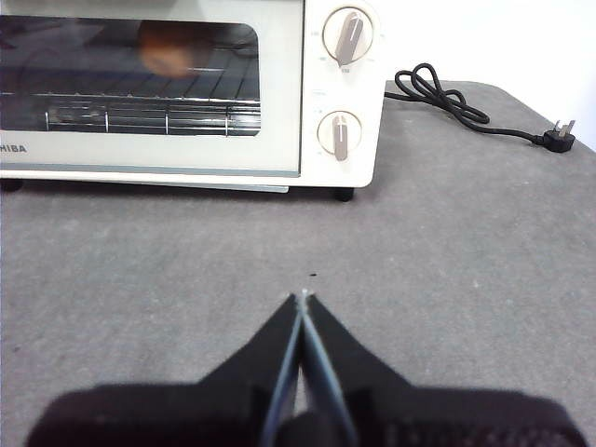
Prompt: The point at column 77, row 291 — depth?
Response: It's 29.2 centimetres away.

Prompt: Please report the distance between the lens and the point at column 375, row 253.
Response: 34.3 centimetres from the camera.

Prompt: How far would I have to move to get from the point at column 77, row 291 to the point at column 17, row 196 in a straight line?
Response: That's roughly 16.3 centimetres.

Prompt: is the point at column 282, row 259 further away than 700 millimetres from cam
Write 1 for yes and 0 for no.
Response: 0

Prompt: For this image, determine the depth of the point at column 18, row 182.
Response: 39.7 centimetres from the camera.

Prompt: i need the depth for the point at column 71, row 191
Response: About 40.1 centimetres.

